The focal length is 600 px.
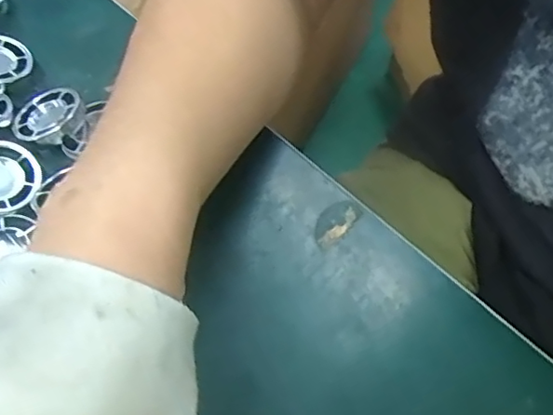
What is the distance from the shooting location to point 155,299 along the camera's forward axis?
17.9 centimetres

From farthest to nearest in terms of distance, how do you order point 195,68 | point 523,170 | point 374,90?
point 374,90 > point 523,170 > point 195,68

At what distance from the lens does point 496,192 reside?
0.386m

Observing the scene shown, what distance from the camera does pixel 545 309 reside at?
0.361 metres

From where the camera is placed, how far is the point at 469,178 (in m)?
0.407

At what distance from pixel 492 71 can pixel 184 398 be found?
0.294m

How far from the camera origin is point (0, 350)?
156 mm

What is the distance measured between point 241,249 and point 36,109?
0.141 meters

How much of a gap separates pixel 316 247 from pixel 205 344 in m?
0.073

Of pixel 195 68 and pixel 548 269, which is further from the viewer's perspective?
pixel 548 269

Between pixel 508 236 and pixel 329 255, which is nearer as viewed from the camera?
pixel 329 255

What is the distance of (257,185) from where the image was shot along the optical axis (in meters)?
0.320

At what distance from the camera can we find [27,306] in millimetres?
166

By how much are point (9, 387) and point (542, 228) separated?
1.041ft

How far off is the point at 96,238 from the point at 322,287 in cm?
13.5

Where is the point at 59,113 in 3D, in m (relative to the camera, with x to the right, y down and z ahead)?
(-0.119, -0.052, 0.333)

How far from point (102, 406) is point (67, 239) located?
0.057m

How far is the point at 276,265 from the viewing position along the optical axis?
299 millimetres

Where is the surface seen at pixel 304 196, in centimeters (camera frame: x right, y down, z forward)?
(1.5, -0.6, 31.6)

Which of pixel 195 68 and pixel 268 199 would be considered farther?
pixel 268 199

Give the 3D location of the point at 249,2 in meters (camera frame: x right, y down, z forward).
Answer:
(-0.014, -0.105, 0.308)

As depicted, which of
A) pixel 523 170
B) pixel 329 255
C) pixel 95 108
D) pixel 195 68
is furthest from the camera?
pixel 523 170

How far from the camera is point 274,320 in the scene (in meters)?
0.287
